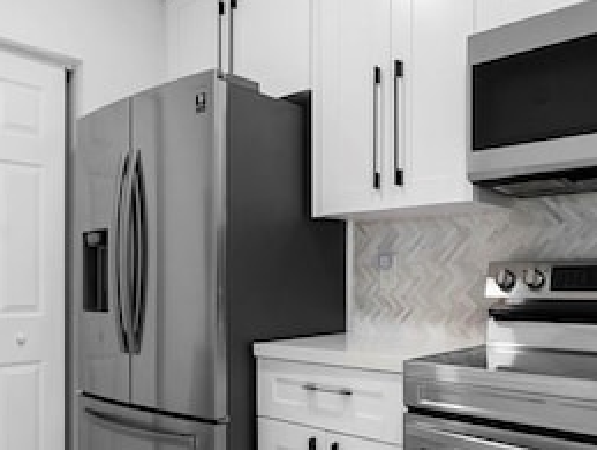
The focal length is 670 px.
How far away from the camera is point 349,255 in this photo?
2854 mm

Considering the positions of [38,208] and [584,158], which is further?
[38,208]

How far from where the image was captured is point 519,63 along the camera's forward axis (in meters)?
2.04

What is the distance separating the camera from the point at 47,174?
2912 millimetres

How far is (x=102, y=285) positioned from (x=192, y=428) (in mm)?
731

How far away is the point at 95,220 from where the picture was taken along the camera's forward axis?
2.68 metres

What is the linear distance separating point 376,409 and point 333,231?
945 mm

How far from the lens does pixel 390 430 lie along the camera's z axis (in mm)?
1975

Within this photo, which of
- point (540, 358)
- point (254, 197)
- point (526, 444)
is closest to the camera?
point (526, 444)

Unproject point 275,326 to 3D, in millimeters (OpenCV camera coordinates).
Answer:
(-96, 382, 2445)

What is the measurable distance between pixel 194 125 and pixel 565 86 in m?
1.15

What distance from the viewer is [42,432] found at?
2.80 meters

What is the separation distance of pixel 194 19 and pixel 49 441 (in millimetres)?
2053

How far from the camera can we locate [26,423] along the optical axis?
2.74 meters

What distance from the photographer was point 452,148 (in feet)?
7.35

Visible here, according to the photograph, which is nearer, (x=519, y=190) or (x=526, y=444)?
(x=526, y=444)

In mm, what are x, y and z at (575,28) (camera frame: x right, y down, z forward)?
(728, -514, 1942)

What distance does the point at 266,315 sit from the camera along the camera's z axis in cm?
241

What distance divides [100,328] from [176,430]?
22.3 inches

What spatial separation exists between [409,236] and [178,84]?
3.48 feet

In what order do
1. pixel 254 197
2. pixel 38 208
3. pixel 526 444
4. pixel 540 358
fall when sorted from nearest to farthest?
pixel 526 444
pixel 540 358
pixel 254 197
pixel 38 208

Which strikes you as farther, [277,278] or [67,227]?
[67,227]

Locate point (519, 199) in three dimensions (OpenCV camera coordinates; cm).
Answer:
(73, -7, 235)
